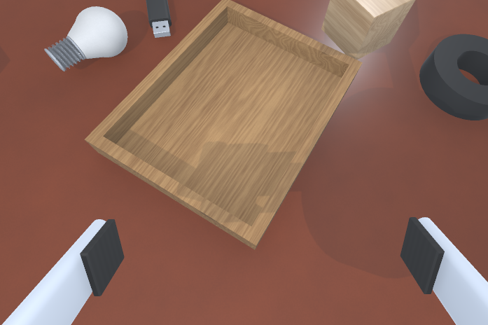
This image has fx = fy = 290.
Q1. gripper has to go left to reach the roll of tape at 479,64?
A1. no

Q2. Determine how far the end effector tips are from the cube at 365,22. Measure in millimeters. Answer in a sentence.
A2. Right now, the cube at 365,22 is 171 millimeters from the gripper tips.

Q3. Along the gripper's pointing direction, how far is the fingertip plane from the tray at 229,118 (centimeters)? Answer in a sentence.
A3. To be level with the tray at 229,118, the gripper must still advance 10.7 centimeters.

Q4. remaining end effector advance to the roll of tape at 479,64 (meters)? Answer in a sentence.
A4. To be level with the roll of tape at 479,64, the gripper must still advance 0.148 meters.

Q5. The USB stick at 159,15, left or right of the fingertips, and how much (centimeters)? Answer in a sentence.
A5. Taken left-right from the claw, the USB stick at 159,15 is located 7.9 centimeters to the left.

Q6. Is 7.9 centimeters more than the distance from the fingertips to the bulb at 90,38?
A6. no

